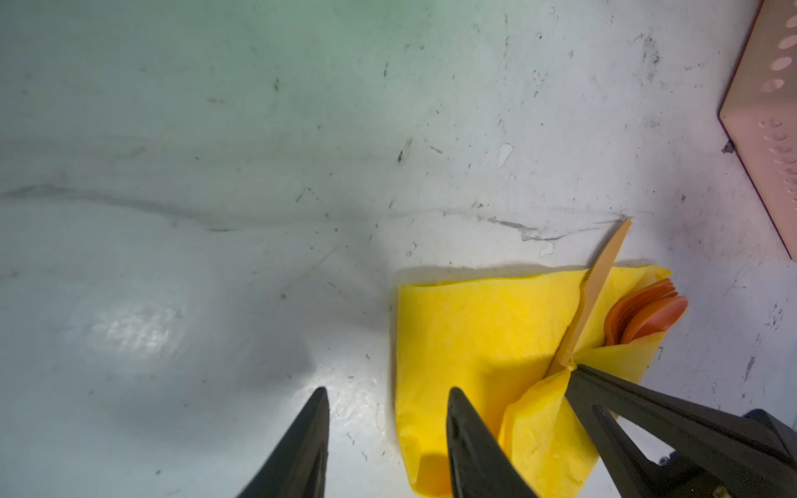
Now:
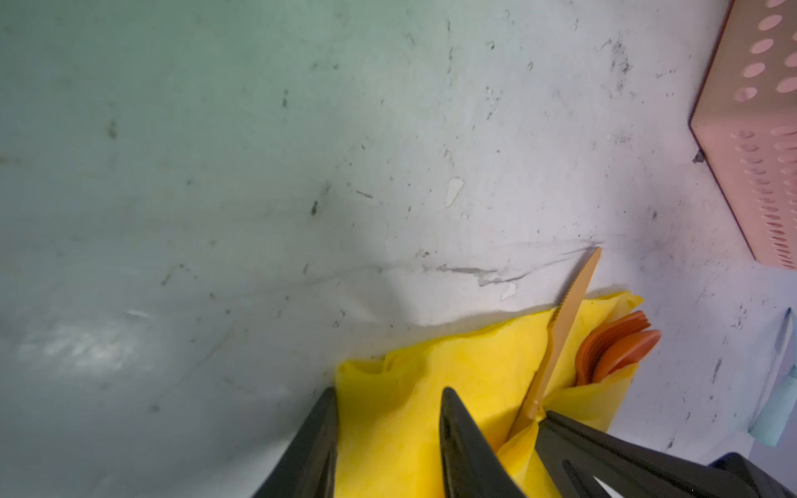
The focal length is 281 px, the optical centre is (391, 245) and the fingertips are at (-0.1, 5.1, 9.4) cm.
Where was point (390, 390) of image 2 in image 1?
[444, 315]
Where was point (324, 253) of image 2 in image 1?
[405, 193]
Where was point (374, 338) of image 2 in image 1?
[436, 269]
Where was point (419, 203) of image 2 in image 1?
[477, 162]
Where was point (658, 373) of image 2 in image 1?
[686, 356]
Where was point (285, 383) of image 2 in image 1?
[370, 294]
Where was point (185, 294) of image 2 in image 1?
[309, 211]
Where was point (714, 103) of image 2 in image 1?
[742, 93]
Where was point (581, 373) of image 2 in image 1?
[610, 335]
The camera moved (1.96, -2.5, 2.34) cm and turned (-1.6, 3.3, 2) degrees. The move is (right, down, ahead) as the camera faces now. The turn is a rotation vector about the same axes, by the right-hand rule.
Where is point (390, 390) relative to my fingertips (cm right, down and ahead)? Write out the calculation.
Same point in image 1: (444, 315)
Lens distortion: small
With the camera's turn undone = (444, 315) rotated by (1.6, -3.3, -2) degrees = (429, 305)
Parallax in y = 305 − 390 = -85 px
Pixels from centre = 305 − 245 = 60 px
Depth = (focal length × move down − pixels from centre × move ahead) / parallax = (281 × (-2.5) − 60 × 2.34) / (-85) = (-702.5 − 140.4) / (-85) = -842.9 / (-85) = 9.9 cm
Right of the camera ≈ 0.0 cm
Down from the camera ≈ 4.8 cm
Offset = (right, down, depth) − fingertips = (0.0, 4.8, 9.9) − (-0.1, 5.1, 9.4) = (0.1, -0.3, 0.5) cm
Between the fingers? maybe
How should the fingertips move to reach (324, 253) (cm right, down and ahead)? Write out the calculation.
Same point in image 1: (405, 193)
Lens distortion: small
With the camera's turn undone = (405, 193) rotated by (1.6, -3.3, -2) degrees = (387, 185)
Parallax in y = 185 − 253 = -68 px
Pixels from centre = 185 − 245 = -60 px
Depth = (focal length × move down − pixels from centre × move ahead) / parallax = (281 × (-2.5) − (-60) × 2.34) / (-68) = (-702.5 − (-140.4)) / (-68) = -562.1 / (-68) = 8.3 cm
Right of the camera = (x − centre x) × depth / focal length = (324 − 391) × 8.3 / 281 = -2.0 cm
Down from the camera = (y − centre y) × depth / focal length = (253 − 245) × 8.3 / 281 = 0.2 cm
Offset = (right, down, depth) − fingertips = (-2.0, 0.2, 8.3) − (-0.1, 5.1, 9.4) = (-1.9, -4.9, -1.1) cm
Between the fingers? no
